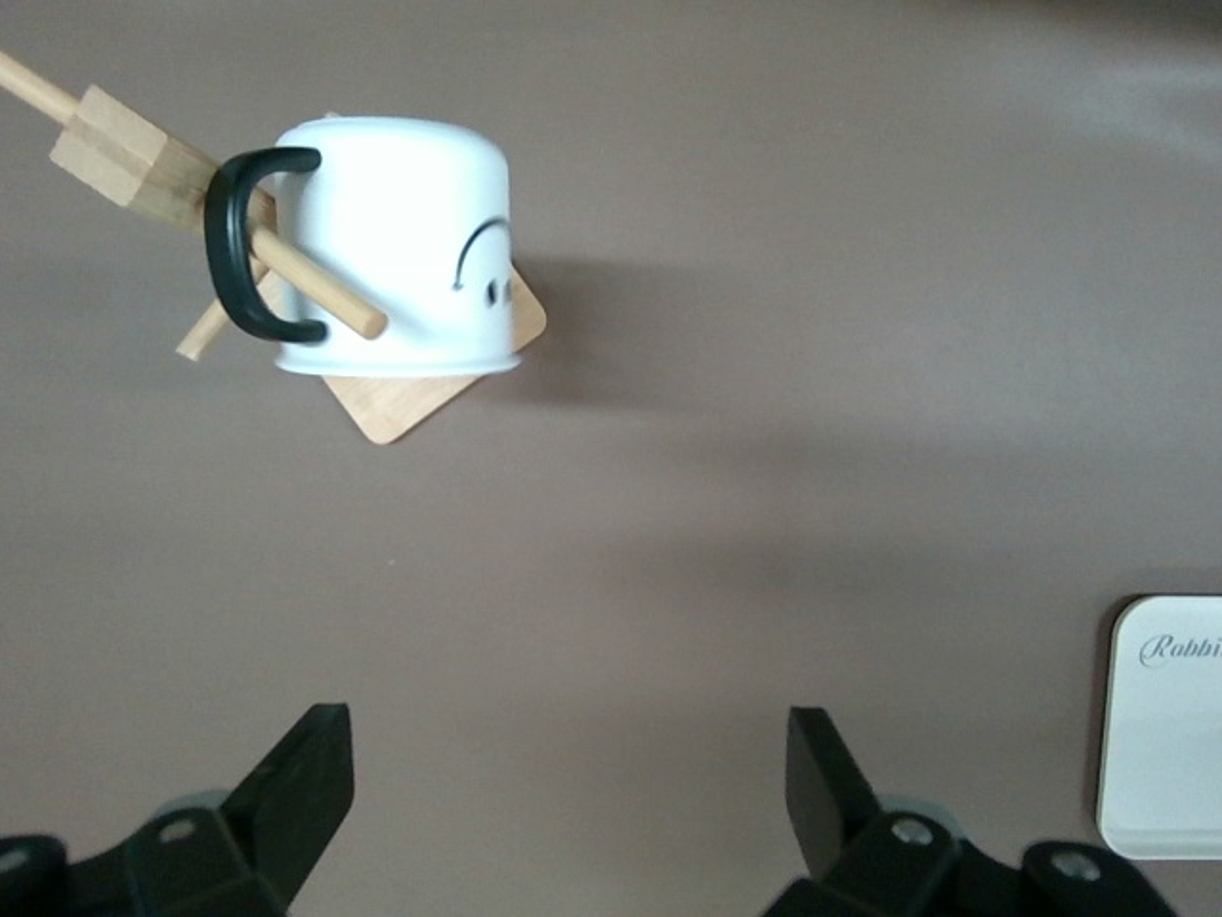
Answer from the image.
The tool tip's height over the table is forty-one centimetres.
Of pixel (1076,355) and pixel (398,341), pixel (398,341) is higher.
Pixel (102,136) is thirty-four centimetres above the table.
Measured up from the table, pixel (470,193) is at thirty centimetres.
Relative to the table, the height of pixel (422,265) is thirty-one centimetres.
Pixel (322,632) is zero centimetres above the table.
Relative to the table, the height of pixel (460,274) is thirty centimetres.
